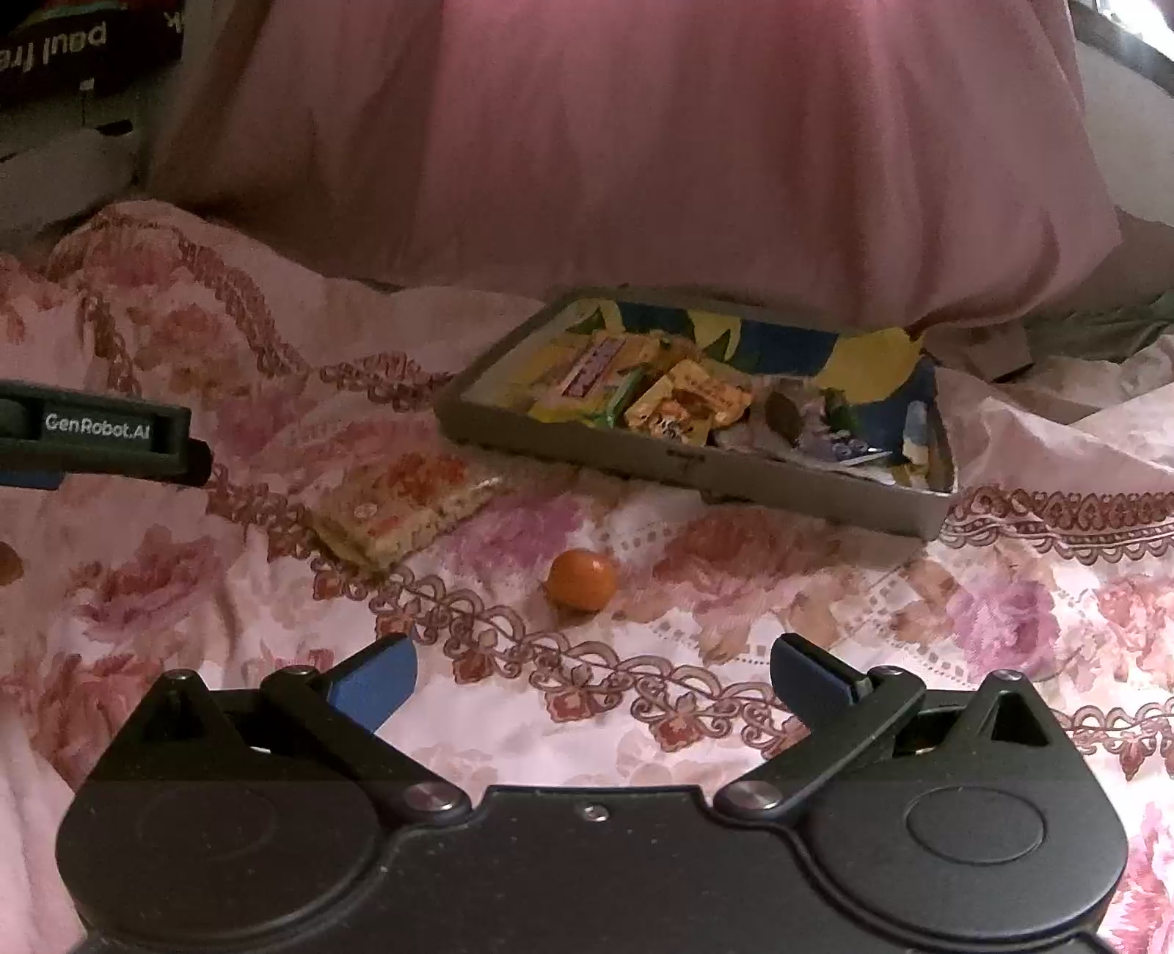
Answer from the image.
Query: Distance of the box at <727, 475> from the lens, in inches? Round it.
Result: Close to 13in.
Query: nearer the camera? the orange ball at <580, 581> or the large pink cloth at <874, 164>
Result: The orange ball is the nearer one.
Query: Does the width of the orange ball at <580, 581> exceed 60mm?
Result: No
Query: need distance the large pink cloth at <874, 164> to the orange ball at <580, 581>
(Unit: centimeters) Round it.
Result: Around 50cm, point to point.
